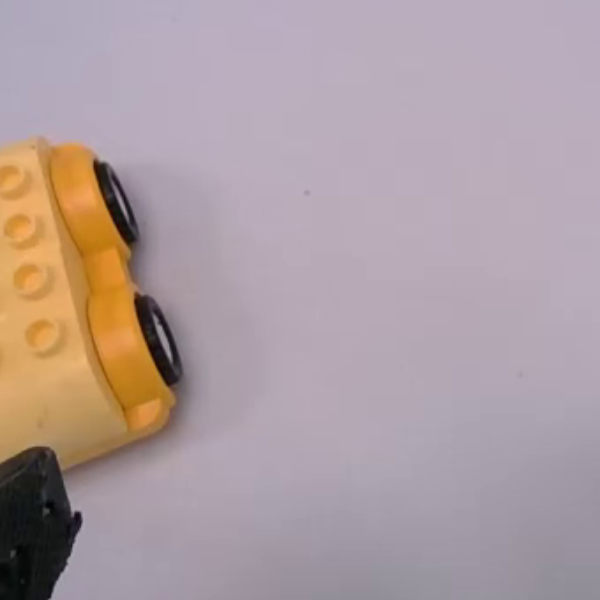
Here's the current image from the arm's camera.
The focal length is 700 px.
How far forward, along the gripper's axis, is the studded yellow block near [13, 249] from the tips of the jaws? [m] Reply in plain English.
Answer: The remaining forward travel before the fingers are even with the studded yellow block near [13, 249] is 0.087 metres.
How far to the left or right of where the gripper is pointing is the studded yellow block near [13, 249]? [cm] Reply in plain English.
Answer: The arm's lateral step to align the jaws with the studded yellow block near [13, 249] is 10.0 centimetres left.
